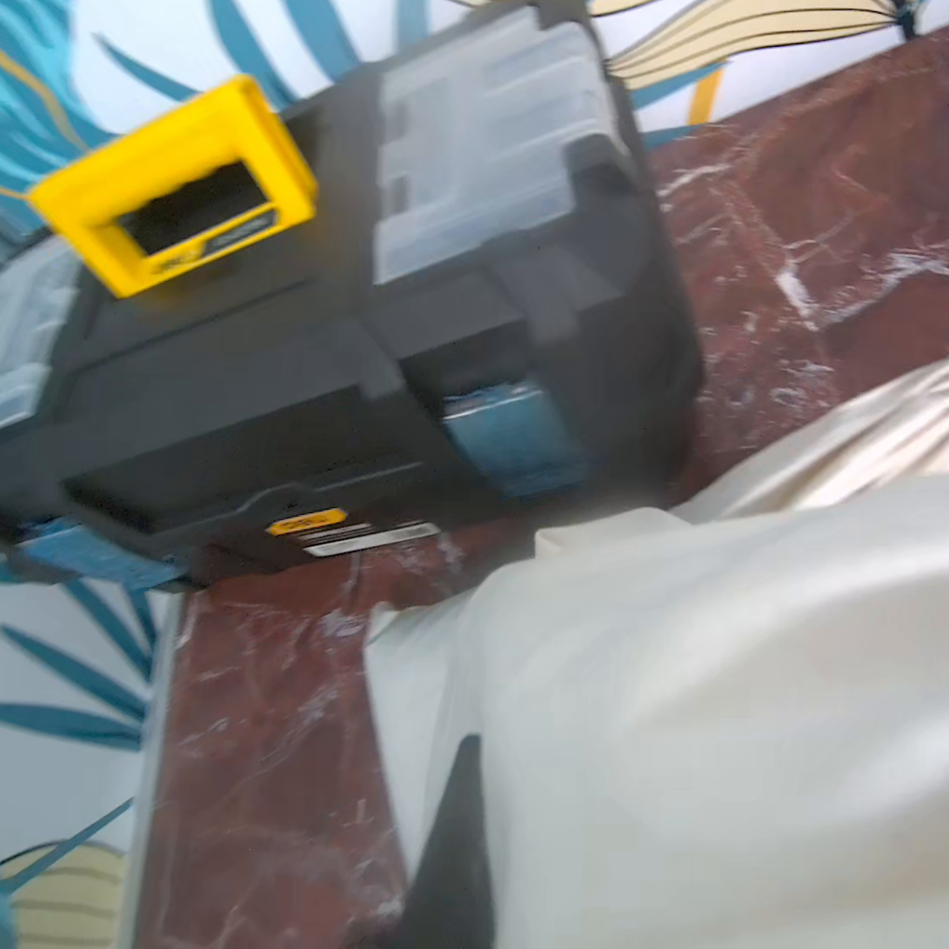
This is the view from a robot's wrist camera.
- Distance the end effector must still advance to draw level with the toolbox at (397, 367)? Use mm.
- 148 millimeters
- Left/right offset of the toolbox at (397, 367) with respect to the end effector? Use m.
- left by 0.038 meters
